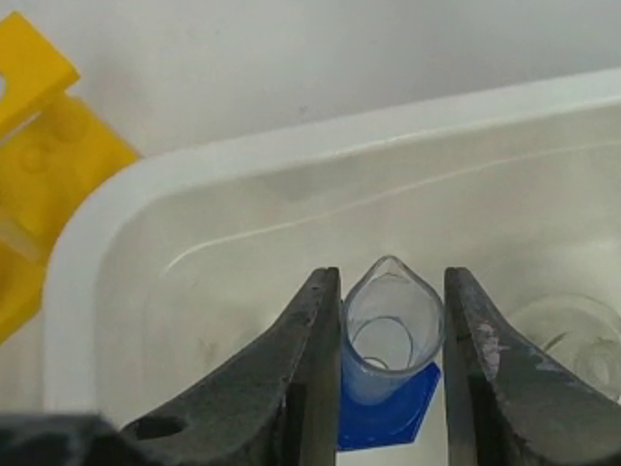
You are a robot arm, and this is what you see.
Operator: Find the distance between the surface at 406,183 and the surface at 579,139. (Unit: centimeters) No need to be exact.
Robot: Approx. 6 cm
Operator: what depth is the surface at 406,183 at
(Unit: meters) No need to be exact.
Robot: Approx. 0.25 m
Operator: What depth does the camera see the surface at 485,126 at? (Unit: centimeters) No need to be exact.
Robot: Approx. 22 cm
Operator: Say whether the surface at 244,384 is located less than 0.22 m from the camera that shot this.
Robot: Yep
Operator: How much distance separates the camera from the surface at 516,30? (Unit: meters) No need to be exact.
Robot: Approx. 0.43 m
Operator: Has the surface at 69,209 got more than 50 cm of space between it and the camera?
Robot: Nope
